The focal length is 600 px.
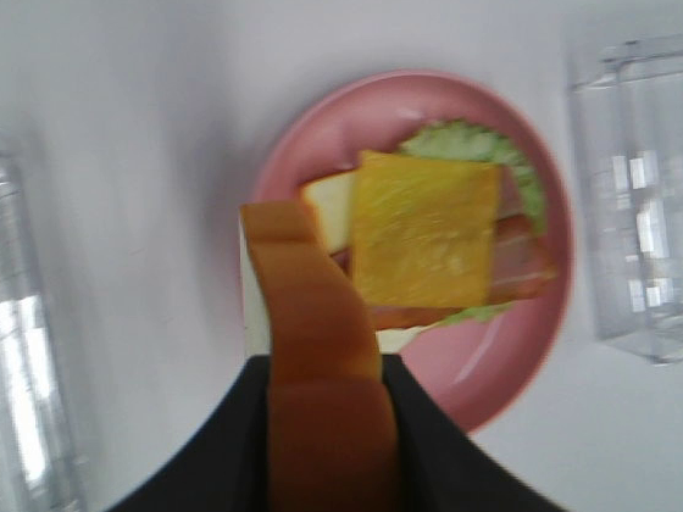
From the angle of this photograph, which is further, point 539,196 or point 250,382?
point 539,196

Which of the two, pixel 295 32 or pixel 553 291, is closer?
pixel 295 32

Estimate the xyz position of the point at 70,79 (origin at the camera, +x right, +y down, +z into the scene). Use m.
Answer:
(-0.136, -0.088, 0.297)

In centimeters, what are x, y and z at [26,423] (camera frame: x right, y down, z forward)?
(-15.2, 8.1, 29.0)

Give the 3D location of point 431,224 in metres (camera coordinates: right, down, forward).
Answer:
(0.049, -0.017, 0.331)

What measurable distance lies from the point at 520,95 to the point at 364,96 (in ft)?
0.394

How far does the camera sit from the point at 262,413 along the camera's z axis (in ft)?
0.307

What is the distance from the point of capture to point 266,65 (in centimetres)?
33.2

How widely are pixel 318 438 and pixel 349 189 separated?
0.810 feet

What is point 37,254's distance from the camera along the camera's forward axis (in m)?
0.291

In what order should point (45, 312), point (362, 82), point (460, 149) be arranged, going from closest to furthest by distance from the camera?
point (45, 312) → point (362, 82) → point (460, 149)

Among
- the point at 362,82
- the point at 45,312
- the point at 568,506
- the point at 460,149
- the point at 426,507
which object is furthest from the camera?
the point at 568,506

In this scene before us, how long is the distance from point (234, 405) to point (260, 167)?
9.83 inches

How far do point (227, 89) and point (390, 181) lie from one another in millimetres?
102

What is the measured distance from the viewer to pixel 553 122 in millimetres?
403

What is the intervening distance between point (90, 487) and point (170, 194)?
0.499 ft

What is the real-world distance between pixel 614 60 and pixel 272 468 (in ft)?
1.364

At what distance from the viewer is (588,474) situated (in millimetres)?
418

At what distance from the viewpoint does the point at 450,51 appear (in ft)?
1.228

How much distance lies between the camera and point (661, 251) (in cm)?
44.0

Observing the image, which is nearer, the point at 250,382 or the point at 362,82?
the point at 250,382

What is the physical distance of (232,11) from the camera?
325 mm

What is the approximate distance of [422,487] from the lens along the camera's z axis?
2.95 inches
